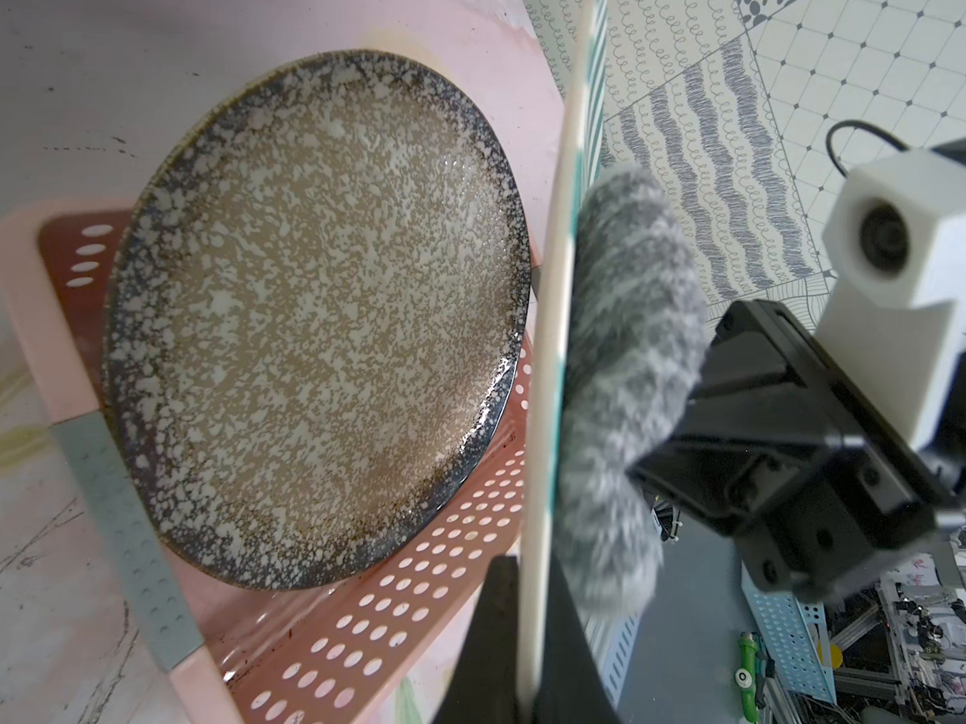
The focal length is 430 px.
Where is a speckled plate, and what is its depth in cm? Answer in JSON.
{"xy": [316, 302], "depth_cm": 21.2}
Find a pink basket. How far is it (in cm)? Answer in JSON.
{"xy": [316, 652], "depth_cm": 21.2}
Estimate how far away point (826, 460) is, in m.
0.144
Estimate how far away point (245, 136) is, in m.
0.167
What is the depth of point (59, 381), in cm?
13.0
